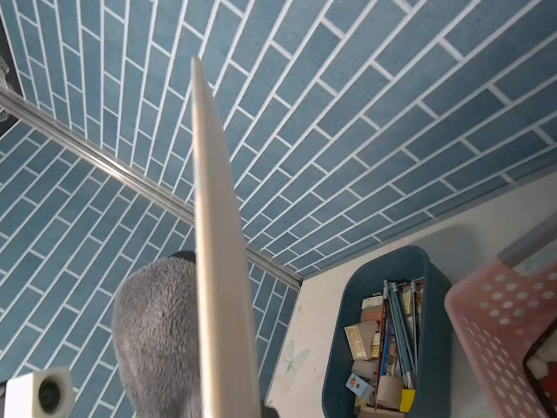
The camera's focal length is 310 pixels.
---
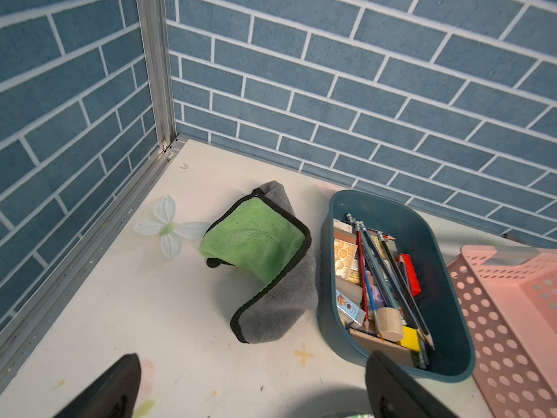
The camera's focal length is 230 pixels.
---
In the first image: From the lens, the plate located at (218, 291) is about 7.2 centimetres away.
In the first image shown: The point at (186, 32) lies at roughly 48.5 centimetres from the camera.
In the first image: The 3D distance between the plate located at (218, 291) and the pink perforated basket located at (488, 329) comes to 39.1 centimetres.
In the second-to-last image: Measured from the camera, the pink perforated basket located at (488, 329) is 36.2 centimetres away.
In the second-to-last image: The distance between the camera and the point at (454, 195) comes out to 56.3 centimetres.
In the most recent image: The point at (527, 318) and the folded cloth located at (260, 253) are 45.7 centimetres apart.
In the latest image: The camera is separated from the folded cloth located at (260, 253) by 31.0 centimetres.
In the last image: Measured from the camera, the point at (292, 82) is 43.5 centimetres away.
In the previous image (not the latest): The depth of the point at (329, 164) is 59.2 centimetres.
